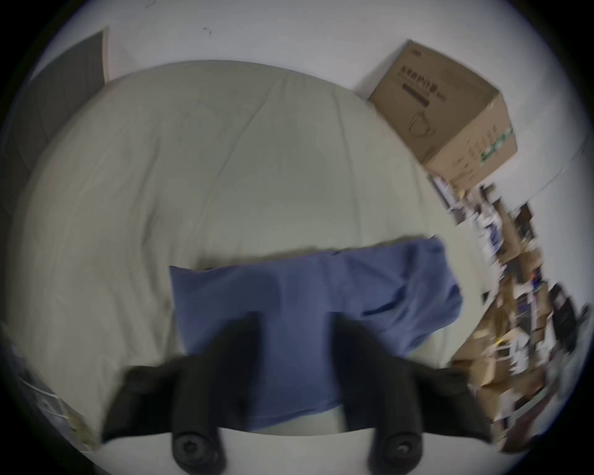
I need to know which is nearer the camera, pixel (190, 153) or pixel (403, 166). pixel (190, 153)
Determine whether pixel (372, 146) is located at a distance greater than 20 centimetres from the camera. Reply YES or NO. YES.
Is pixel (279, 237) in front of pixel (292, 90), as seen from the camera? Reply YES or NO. YES.
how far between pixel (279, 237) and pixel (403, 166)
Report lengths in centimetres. 47.6
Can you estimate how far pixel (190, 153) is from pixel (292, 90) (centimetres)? 43.6
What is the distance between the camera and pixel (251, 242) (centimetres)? 19.9
